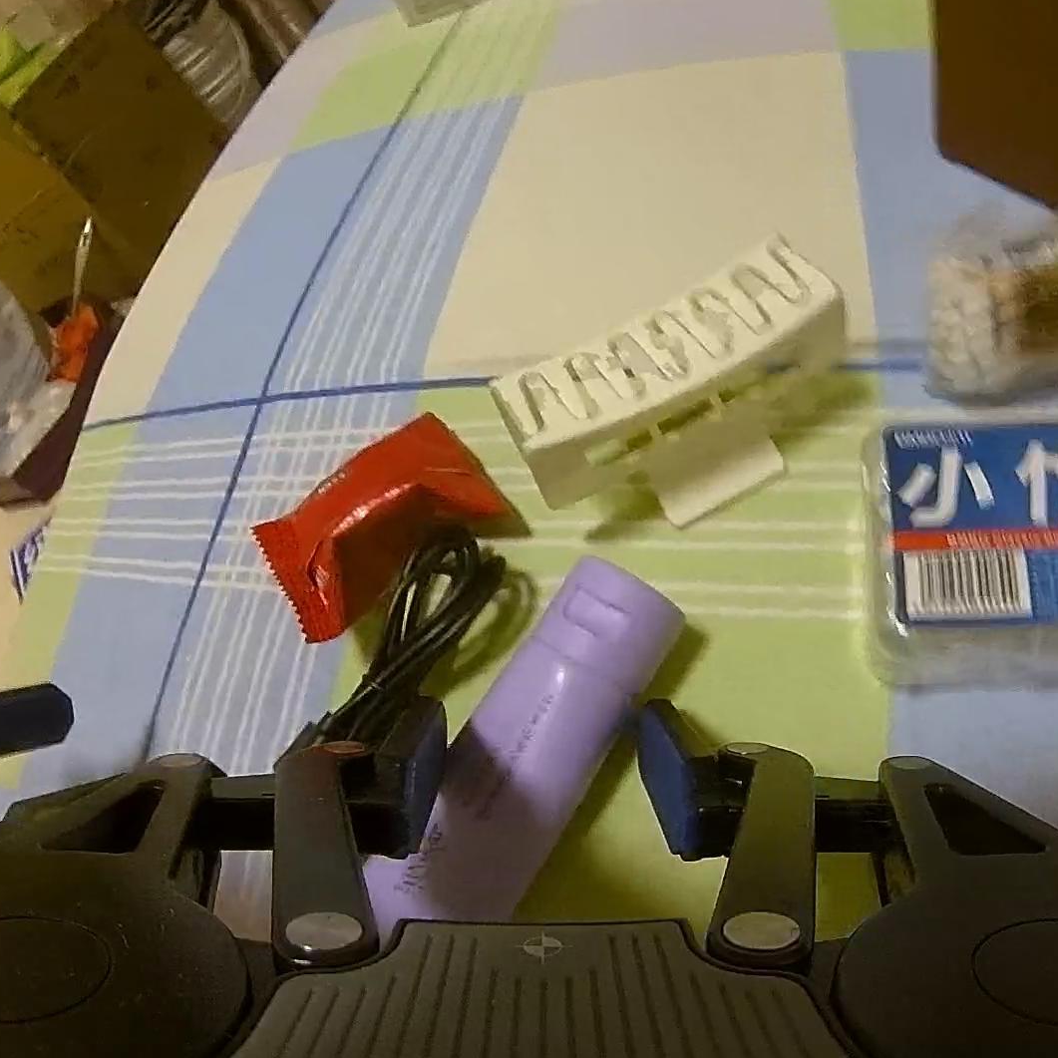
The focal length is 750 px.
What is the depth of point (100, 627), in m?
0.255
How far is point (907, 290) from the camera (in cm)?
19.8
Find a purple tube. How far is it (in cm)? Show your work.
Position in the image: (540, 731)
Edges: (467, 725), (578, 803)
Span in pixels = sqrt((578 - 467)**2 + (803 - 725)**2) = 136 px
Actual span ~ 2.8 cm
Depth = focal length * actual span / span in pixels = 750 * 2.8 / 136 = 15.4 cm
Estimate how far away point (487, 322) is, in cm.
24.8
